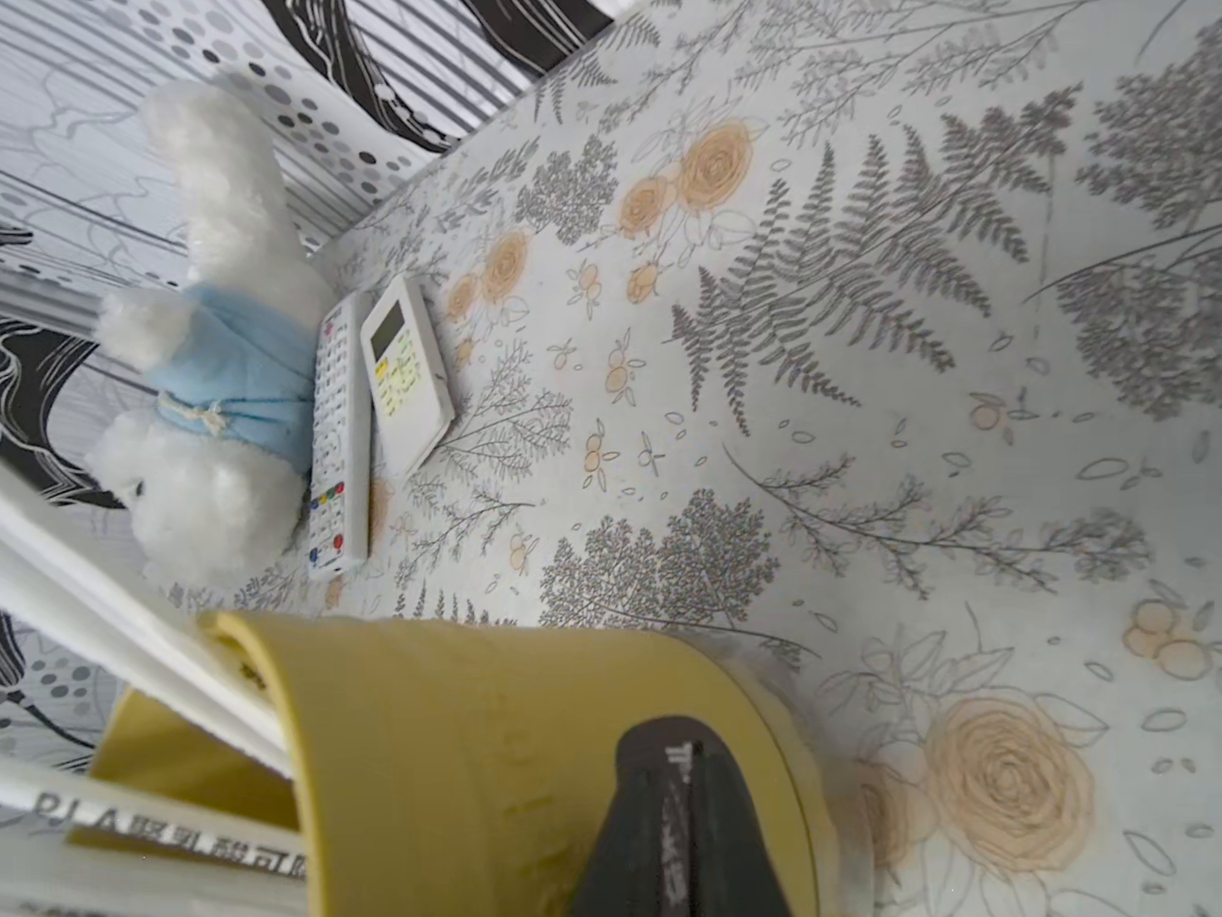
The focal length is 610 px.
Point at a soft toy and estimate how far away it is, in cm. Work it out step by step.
Location: (206, 460)
Edge pixels: (174, 578), (247, 108)
Size in the image = √((247 − 174)² + (578 − 108)²) = 476 px
True size ≈ 29.1 cm
Distance = focal length × true size ÷ size in the image = 610 × 29.1 ÷ 476 = 37.3 cm
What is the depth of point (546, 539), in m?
0.28
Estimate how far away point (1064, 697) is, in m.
0.16
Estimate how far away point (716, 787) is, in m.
0.08
